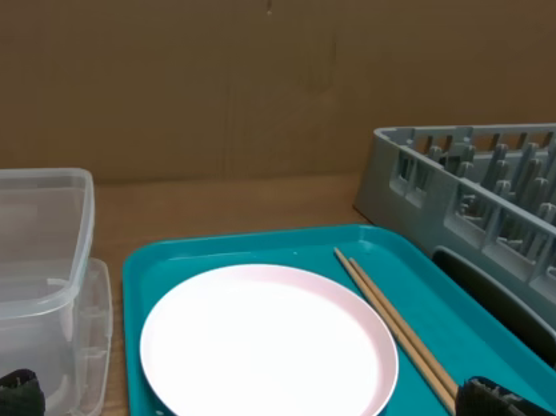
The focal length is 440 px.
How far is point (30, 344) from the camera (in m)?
0.227
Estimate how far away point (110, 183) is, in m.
0.593
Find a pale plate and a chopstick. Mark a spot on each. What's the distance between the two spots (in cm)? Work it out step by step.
Pale plate: pixel (270, 360), depth ≈ 32.3 cm
Chopstick: pixel (432, 372), depth ≈ 32.3 cm
Offset in the image plane ≈ 12.2 cm
Depth offset = 32.3 - 32.3 = 0.0 cm
Total distance = sqrt(offset in the image plane^2 + depth offset^2) = sqrt(12.2^2 + 0.0^2) = 12.2 cm
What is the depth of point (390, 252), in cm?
47.5
